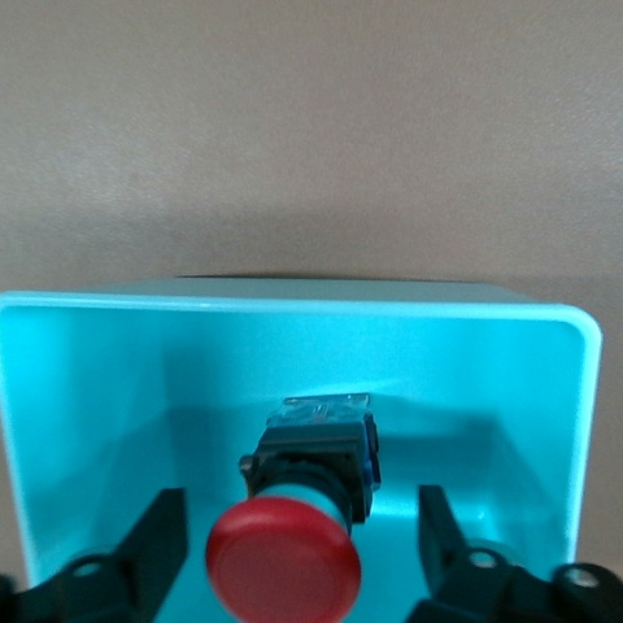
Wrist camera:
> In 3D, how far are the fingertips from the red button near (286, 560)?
0.052 m
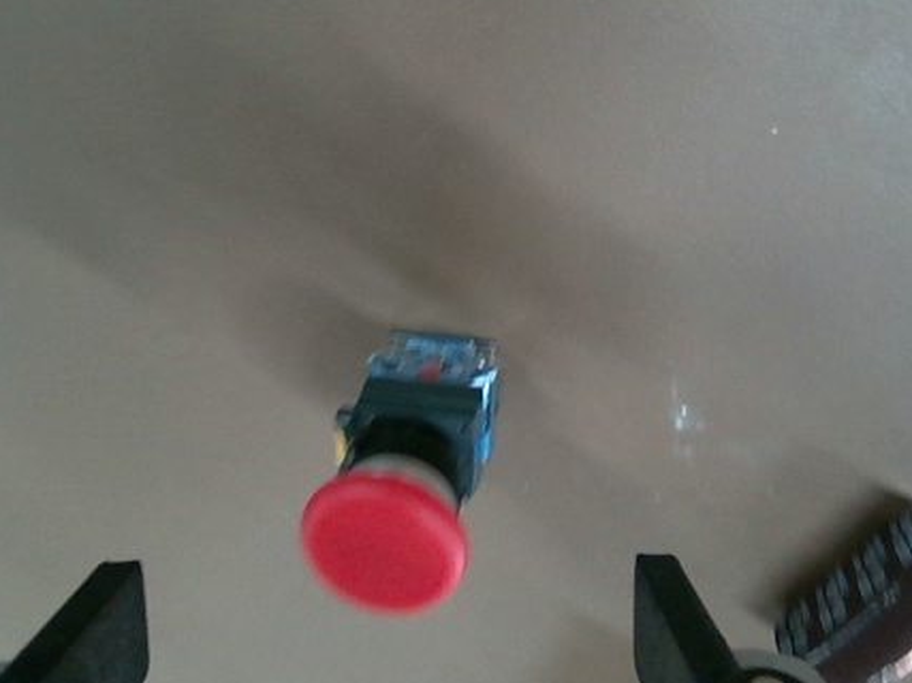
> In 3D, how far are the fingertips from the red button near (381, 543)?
0.021 m
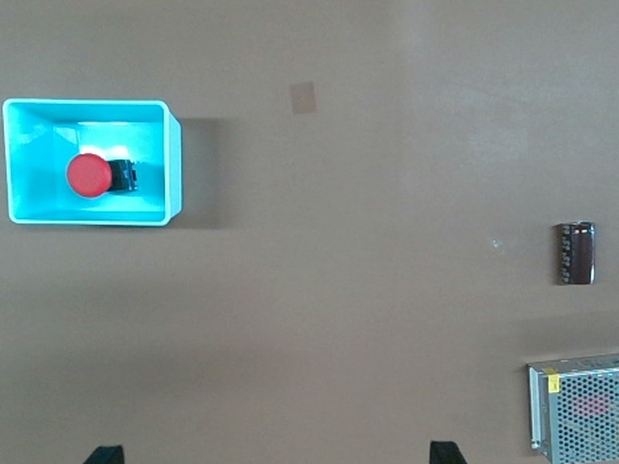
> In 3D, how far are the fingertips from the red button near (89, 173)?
0.358 m
